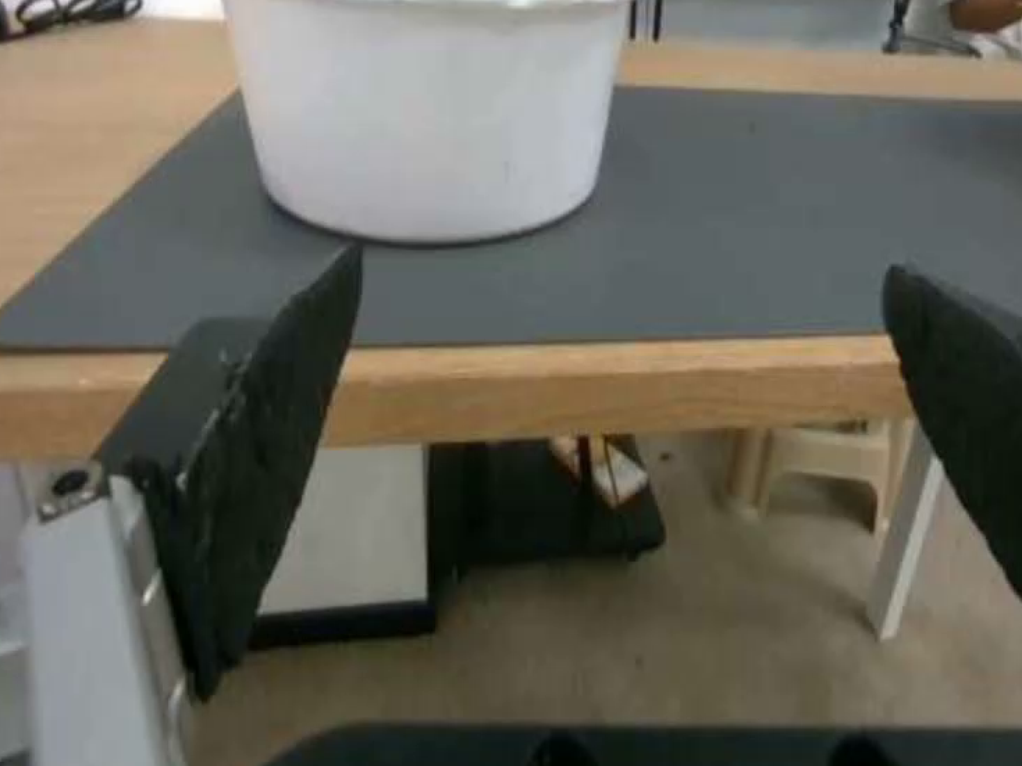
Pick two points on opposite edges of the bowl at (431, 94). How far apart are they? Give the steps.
Physical size ≈ 18.8 cm
Edge pixels: (238, 83), (610, 105)
Apparent size = √((610 − 238)² + (105 − 83)²) = 373 px
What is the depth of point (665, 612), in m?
1.226
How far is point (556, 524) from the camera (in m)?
1.287
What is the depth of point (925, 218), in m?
0.427
